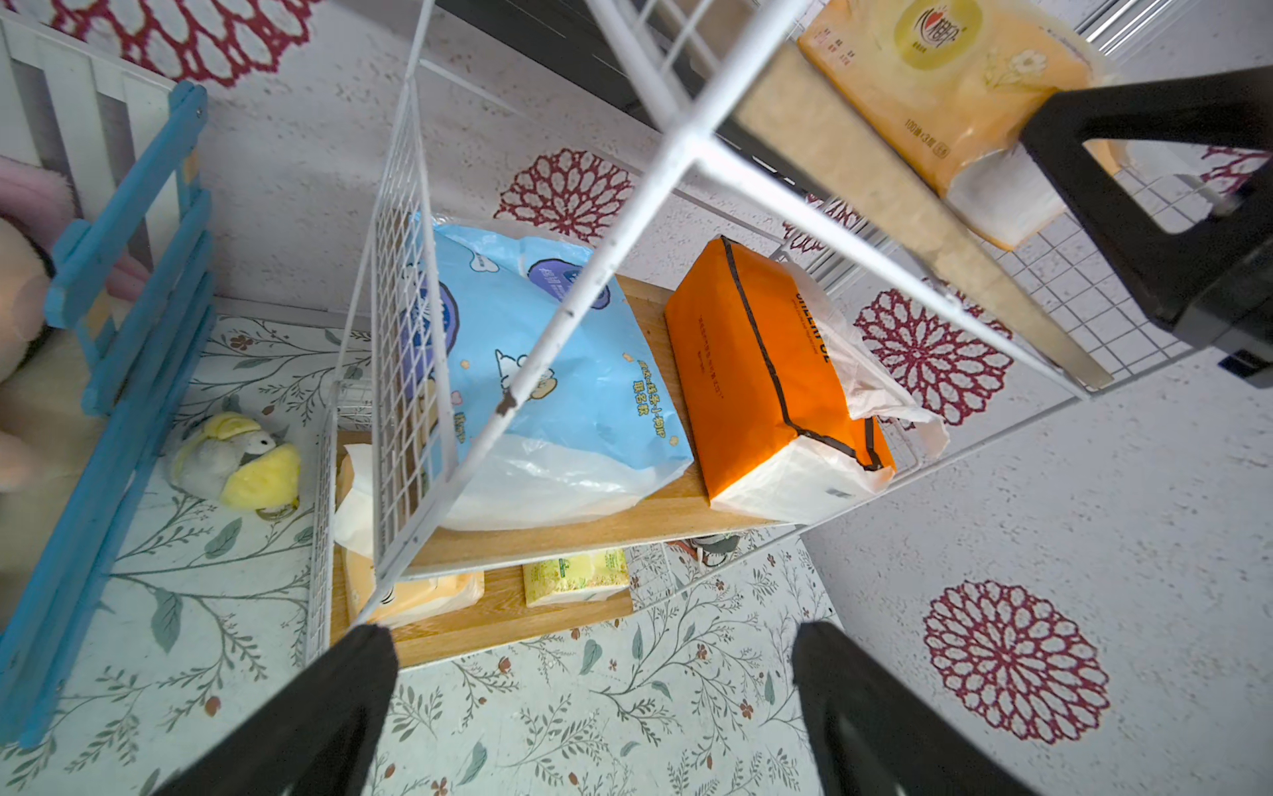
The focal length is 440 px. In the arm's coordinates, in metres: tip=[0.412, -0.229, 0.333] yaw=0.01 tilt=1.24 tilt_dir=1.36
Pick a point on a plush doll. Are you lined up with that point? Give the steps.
Plush doll: at (232, 465)
Spot straight below the gripper: (347, 749)
Error right in the image ≈ -0.133 m
Error up in the image ≈ 0.144 m
Image right, in the arm's axes = (cos(yaw), sin(yaw)) = (cos(0.01), sin(0.01)) = (1.000, 0.010)
Image up, in the arm's axes = (-sin(yaw), cos(yaw)) = (-0.010, 1.000)
Move = error right × image right + error up × image up = -0.133 × (1.000, 0.010) + 0.144 × (-0.010, 1.000) = (-0.134, 0.143) m
Target = tip + move = (0.412, -0.229) + (-0.134, 0.143) = (0.278, -0.086) m
Distance to move = √((-0.134)² + 0.143²) = 0.196 m
Lined up (within 0.02 m)? 0.196 ≥ 0.02, so no
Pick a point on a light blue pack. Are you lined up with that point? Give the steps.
Light blue pack: at (594, 443)
Spot straight below the gripper: (347, 749)
Error right in the image ≈ 0.015 m
Error up in the image ≈ 0.073 m
Image right, in the arm's axes = (cos(yaw), sin(yaw)) = (cos(0.01), sin(0.01)) = (1.000, 0.010)
Image up, in the arm's axes = (-sin(yaw), cos(yaw)) = (-0.010, 1.000)
Move = error right × image right + error up × image up = 0.015 × (1.000, 0.010) + 0.073 × (-0.010, 1.000) = (0.014, 0.073) m
Target = tip + move = (0.412, -0.229) + (0.014, 0.073) = (0.426, -0.156) m
Distance to move = √(0.014² + 0.073²) = 0.074 m
Lined up (within 0.02 m)? 0.074 ≥ 0.02, so no
